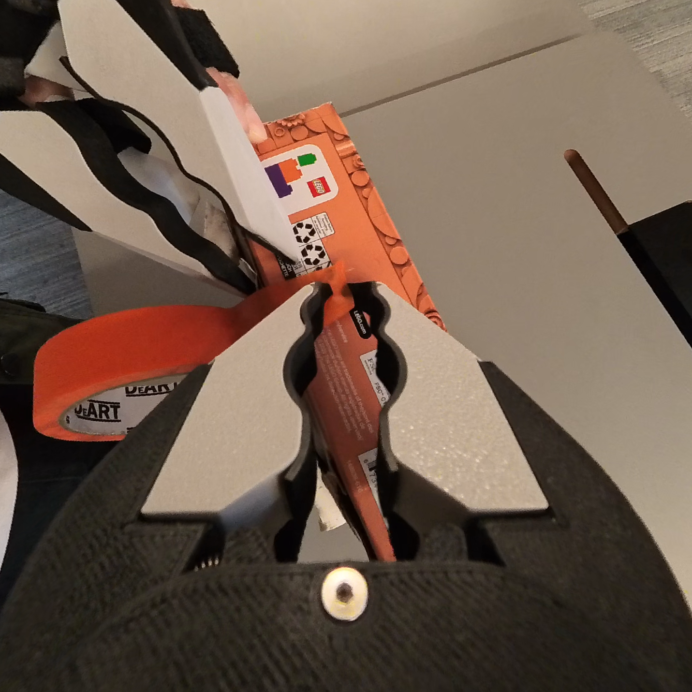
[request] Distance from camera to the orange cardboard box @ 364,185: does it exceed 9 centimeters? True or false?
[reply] True
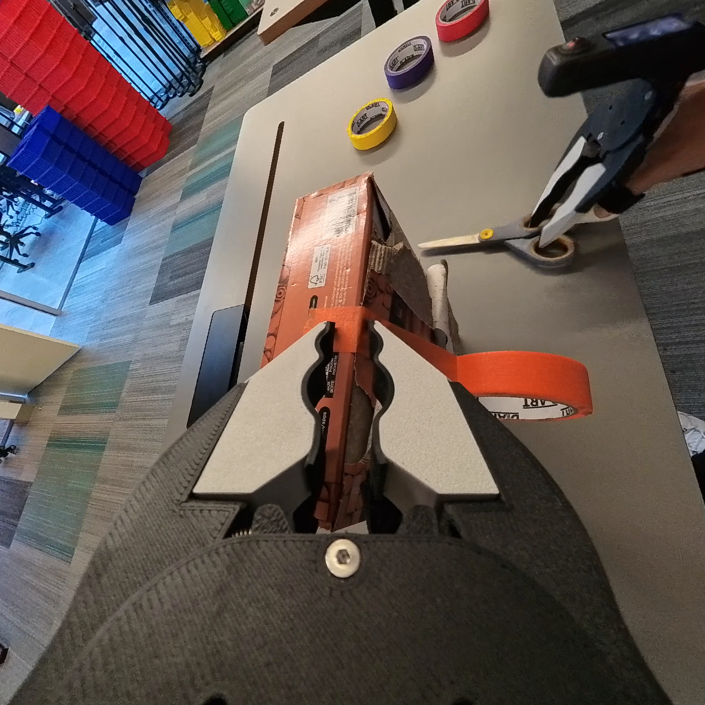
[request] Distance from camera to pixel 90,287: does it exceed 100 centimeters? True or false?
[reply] True
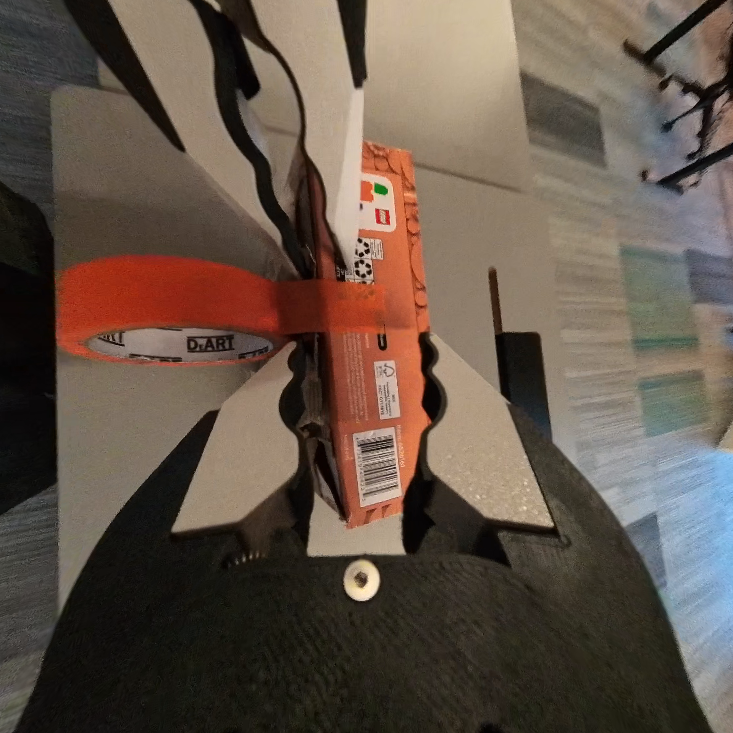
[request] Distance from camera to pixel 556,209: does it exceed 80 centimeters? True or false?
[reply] True
